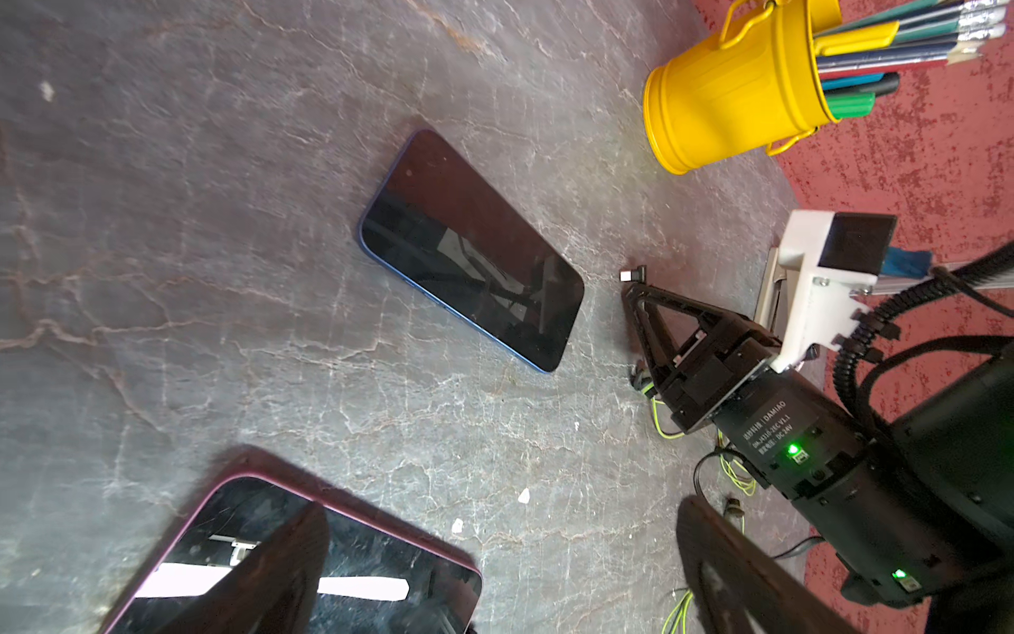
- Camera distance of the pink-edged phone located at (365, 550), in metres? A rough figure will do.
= 0.16
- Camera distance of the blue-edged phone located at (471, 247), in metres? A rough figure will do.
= 0.20
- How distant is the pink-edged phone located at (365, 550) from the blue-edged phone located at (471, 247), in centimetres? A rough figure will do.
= 15
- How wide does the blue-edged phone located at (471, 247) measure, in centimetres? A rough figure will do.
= 7
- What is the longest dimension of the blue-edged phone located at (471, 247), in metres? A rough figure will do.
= 0.14
